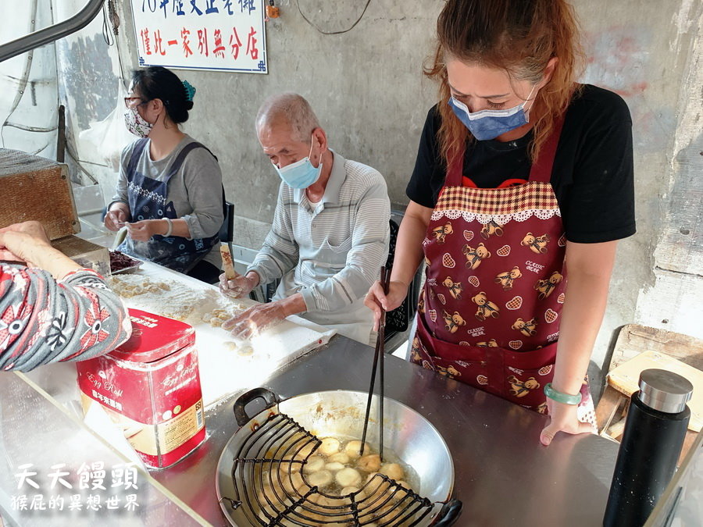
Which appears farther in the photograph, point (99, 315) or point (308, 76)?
point (308, 76)

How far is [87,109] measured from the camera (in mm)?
5750

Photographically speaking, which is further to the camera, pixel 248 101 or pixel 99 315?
pixel 248 101

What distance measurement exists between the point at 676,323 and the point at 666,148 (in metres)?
0.88

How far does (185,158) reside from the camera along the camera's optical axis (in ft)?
9.23

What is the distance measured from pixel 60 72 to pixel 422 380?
629 cm

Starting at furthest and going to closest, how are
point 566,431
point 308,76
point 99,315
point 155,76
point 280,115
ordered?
point 308,76, point 155,76, point 280,115, point 566,431, point 99,315

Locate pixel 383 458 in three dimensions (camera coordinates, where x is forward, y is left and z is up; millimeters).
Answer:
(1170, -75, -461)

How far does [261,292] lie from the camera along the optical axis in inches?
111

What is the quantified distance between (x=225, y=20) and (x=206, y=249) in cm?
195

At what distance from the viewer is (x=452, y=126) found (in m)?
1.43

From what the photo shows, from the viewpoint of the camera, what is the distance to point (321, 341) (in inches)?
66.0

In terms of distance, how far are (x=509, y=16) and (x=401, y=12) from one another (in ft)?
6.88

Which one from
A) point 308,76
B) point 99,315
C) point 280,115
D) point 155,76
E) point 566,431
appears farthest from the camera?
point 308,76

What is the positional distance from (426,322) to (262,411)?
2.28 ft

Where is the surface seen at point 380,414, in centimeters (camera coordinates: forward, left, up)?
(117, -7, -36)

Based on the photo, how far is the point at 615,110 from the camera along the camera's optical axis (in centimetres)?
123

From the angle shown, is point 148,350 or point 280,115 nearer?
point 148,350

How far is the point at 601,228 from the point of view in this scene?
47.7 inches

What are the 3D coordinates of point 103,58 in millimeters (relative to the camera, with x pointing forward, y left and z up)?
(5211, 2606, 2159)

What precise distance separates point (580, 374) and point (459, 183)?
613 mm

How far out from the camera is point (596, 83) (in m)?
2.42

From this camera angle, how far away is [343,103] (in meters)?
3.42
